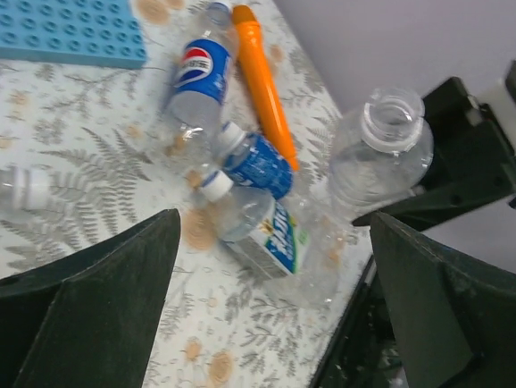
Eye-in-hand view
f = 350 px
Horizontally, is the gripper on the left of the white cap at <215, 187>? no
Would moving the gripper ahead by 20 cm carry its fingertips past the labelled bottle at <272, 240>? yes
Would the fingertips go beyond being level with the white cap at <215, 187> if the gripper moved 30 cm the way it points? yes
